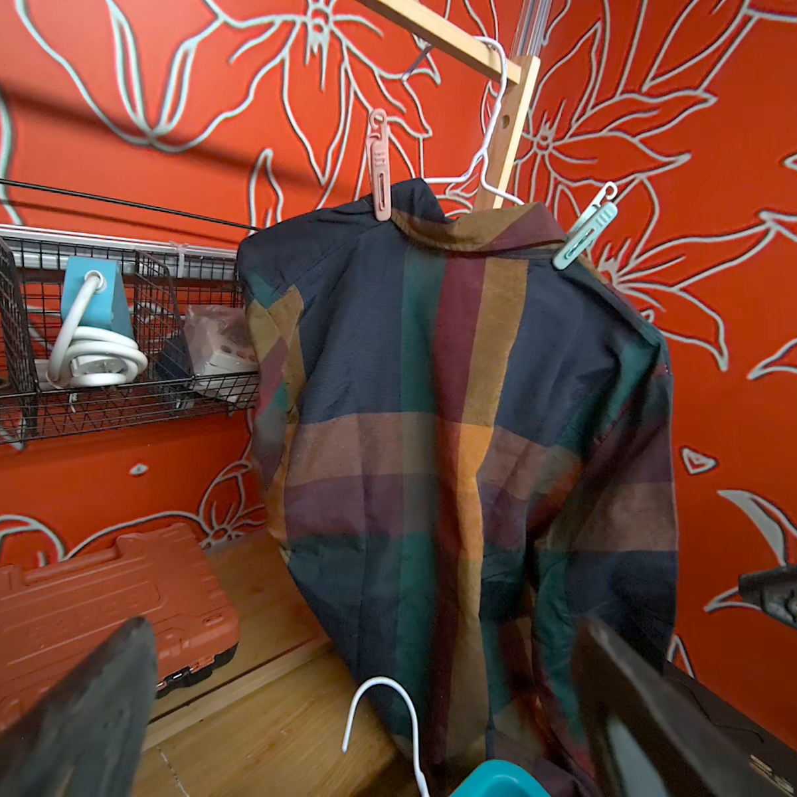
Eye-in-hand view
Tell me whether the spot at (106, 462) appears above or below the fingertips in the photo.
Above
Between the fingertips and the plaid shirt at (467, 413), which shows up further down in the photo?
The fingertips
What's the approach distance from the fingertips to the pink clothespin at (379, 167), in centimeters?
About 31.2 cm
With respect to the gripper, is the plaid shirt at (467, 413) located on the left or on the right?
Right
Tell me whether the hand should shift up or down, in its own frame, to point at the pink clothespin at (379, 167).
Up
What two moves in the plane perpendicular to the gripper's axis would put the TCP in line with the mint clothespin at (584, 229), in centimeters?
17.5 cm right, then 3.0 cm up
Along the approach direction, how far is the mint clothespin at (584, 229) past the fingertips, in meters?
About 0.314 m
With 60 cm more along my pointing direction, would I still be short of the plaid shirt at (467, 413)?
Nope
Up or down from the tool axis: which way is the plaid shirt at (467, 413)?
Down
